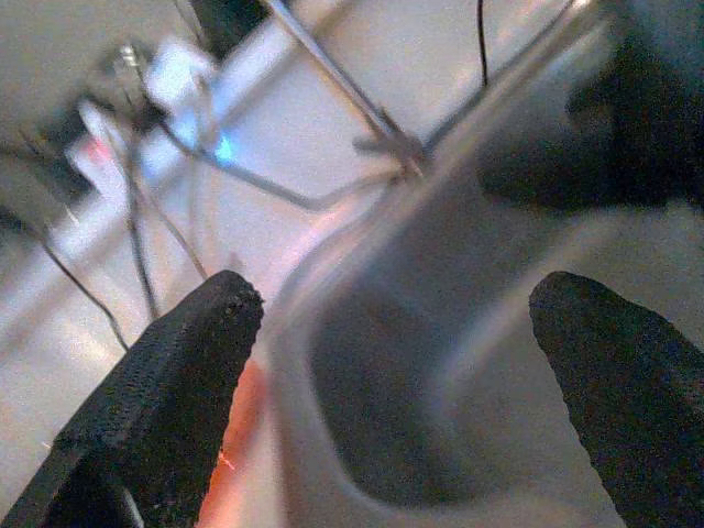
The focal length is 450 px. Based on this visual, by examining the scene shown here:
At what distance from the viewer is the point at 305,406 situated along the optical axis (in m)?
0.300

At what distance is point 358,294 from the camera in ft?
1.504

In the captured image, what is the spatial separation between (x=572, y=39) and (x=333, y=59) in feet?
0.850

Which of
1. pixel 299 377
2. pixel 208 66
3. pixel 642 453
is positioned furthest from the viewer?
pixel 208 66

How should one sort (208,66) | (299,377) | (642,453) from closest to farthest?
(642,453) < (299,377) < (208,66)

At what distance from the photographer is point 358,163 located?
1.816 feet

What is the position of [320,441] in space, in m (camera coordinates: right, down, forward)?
(-0.020, 0.101, 0.251)

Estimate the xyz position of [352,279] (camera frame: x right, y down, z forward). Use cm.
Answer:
(-0.4, 1.6, 46.0)

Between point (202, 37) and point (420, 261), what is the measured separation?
1.190 ft

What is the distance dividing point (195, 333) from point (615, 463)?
2.91 inches

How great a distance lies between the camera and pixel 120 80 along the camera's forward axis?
0.480 m

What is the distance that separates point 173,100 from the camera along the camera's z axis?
17.56 inches

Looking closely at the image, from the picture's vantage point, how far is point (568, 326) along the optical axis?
0.284 feet

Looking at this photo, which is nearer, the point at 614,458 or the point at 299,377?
the point at 614,458

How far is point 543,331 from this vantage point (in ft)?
0.320

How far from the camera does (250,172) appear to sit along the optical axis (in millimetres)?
517

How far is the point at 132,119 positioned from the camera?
469 mm

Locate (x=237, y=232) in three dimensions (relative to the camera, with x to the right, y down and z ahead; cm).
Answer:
(-14.2, -3.8, 52.4)

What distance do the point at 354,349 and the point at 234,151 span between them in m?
0.266

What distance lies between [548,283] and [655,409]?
3.7cm

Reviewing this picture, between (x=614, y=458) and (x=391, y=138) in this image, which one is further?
(x=391, y=138)

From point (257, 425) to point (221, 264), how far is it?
24.4 cm

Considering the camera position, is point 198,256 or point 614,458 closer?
point 614,458
